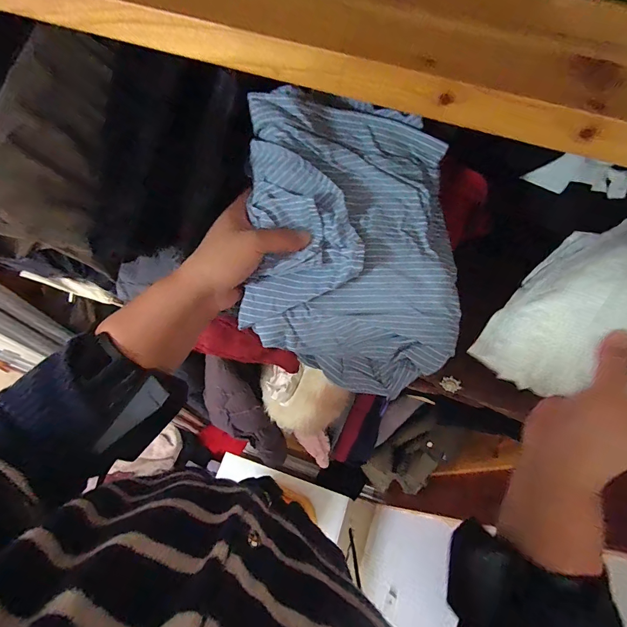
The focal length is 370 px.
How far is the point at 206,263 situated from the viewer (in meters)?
0.291

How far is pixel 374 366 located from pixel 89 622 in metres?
0.256

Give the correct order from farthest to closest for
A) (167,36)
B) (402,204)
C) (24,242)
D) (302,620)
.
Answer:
(24,242)
(402,204)
(302,620)
(167,36)

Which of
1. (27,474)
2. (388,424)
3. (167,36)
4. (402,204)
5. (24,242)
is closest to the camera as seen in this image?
(167,36)

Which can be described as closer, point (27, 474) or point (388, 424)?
point (27, 474)

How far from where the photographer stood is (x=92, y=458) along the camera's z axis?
26.6 centimetres

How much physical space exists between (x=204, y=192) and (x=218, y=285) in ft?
0.313

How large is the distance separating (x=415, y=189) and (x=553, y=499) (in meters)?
0.259

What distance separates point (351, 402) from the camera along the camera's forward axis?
1.231 meters

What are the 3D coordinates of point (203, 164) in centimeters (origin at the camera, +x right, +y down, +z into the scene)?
(-9.8, -13.2, 32.5)

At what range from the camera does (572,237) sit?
32.0 centimetres

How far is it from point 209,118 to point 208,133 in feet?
0.039

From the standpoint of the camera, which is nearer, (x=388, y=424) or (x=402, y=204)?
(x=402, y=204)

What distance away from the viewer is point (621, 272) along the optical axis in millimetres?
248

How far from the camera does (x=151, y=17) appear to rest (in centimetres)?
15.5

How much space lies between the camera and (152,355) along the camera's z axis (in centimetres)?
28.0

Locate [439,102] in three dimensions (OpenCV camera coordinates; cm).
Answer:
(5.0, -8.4, 14.7)

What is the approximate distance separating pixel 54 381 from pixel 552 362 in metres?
0.361

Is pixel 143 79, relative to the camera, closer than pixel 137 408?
No

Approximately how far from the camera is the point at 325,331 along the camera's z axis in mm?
321

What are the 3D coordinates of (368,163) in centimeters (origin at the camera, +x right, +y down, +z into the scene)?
(4.9, -13.2, 32.3)

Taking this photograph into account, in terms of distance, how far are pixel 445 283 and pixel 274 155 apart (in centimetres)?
18.1

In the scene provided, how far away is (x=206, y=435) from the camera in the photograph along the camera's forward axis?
1898mm
